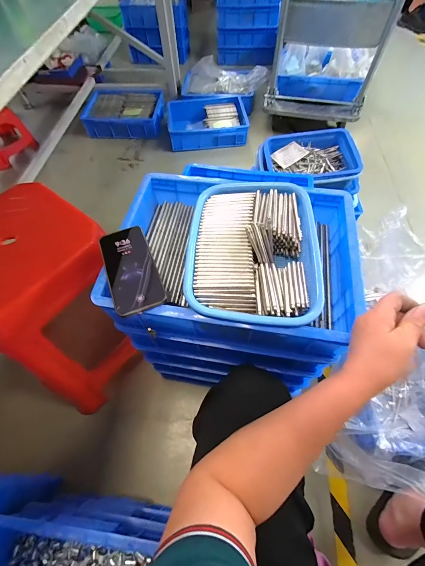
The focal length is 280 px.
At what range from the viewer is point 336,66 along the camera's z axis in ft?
3.98

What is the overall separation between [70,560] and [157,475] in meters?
0.28

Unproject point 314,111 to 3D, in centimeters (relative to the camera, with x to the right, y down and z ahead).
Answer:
(49.0, -82.4, 132.4)

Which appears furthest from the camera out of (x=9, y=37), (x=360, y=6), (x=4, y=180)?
(x=4, y=180)

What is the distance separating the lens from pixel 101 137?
4.882ft

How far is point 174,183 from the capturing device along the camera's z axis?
0.56 meters

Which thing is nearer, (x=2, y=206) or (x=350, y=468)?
(x=2, y=206)

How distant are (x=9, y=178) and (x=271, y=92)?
56.75 inches

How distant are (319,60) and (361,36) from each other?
0.30m

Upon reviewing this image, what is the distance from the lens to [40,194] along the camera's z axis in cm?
59.0

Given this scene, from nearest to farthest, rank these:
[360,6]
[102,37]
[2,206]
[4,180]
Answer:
[2,206] < [360,6] < [4,180] < [102,37]

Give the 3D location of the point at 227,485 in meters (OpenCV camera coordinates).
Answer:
(0.016, 0.210, 0.286)

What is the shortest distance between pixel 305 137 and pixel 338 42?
0.61 m

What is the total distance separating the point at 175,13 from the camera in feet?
5.41

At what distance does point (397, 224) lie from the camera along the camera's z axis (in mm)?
774

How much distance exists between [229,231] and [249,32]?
6.063ft

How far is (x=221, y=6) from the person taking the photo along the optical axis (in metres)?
1.61

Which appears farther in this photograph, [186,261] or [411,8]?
[411,8]

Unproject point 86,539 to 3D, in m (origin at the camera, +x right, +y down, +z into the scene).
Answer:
(-0.194, 0.397, 0.426)

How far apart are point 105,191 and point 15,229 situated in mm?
869

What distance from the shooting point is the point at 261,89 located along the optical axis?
1.51 metres

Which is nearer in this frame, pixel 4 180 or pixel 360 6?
pixel 360 6

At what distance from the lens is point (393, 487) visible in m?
0.61
